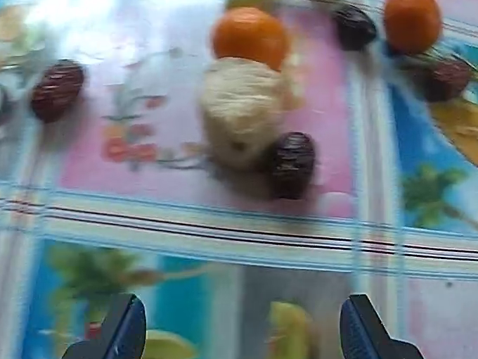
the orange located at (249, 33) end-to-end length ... 0.03 m.
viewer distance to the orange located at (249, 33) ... 0.18 m.
